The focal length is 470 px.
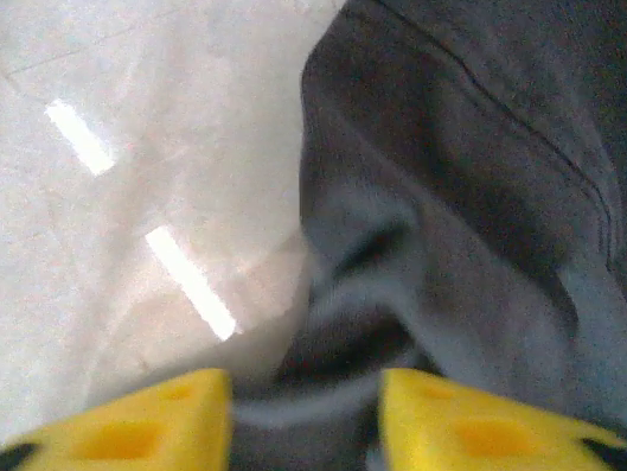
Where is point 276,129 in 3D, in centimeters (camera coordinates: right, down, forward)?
(-0.9, -2.6, 11.3)

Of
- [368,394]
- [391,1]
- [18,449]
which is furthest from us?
[368,394]

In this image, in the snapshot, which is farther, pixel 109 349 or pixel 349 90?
pixel 109 349

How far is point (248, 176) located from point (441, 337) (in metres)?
0.06

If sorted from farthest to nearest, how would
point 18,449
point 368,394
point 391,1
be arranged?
point 368,394, point 391,1, point 18,449

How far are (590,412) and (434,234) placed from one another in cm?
7.9

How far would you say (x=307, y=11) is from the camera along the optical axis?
103mm

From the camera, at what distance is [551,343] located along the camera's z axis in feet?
0.41

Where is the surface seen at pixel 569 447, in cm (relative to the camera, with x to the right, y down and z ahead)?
(3.4, 2.8, 6.3)

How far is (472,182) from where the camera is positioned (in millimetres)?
113

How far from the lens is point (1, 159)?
11.1cm

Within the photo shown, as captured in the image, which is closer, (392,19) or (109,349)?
(392,19)

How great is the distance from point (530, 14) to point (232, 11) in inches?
2.61

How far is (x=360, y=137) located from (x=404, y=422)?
58mm

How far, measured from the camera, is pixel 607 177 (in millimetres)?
116

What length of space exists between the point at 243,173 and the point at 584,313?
0.320 feet

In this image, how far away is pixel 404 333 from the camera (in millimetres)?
114

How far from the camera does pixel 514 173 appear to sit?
114 mm

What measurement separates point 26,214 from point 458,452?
11.3cm

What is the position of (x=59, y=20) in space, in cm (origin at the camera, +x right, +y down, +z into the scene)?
(-5.7, -4.8, 10.0)

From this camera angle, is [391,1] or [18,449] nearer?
[18,449]

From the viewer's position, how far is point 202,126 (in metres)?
0.11

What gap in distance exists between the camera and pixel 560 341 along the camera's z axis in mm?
126
